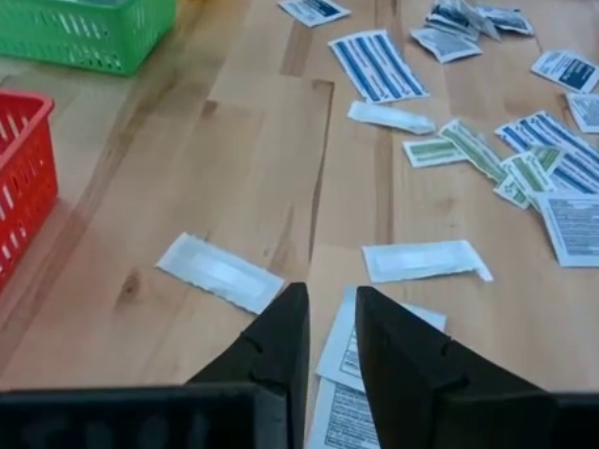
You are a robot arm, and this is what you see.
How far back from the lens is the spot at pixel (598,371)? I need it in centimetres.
It's about 19.2 centimetres away.

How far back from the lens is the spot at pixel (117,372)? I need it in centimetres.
It's about 17.5 centimetres away.

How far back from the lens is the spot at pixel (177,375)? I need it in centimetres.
It's about 17.7 centimetres away.

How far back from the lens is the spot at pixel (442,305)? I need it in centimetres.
It's about 20.8 centimetres away.

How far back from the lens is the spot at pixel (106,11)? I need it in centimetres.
It's about 26.2 centimetres away.

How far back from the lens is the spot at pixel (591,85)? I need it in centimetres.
It's about 34.9 centimetres away.

